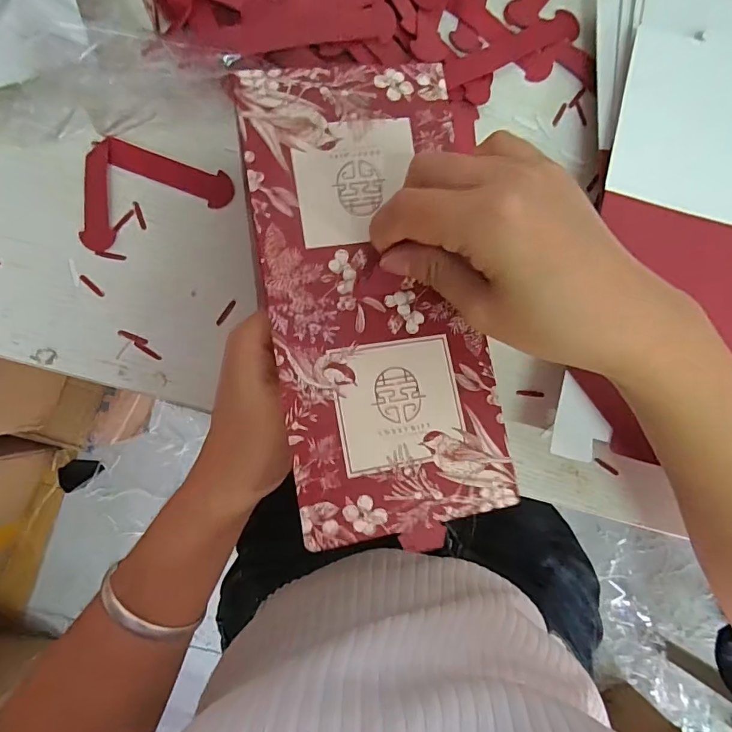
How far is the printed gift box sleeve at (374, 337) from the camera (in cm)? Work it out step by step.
Edge pixels: (334, 68), (416, 551)
Real size ≈ 22.3 cm
Size in pixels = √((416 - 334)² + (551 - 68)²) = 490 px
Focal length ≈ 480 px
Distance from the camera = focal length · real size / size in pixels = 480 · 22.3 / 490 = 21.8 cm
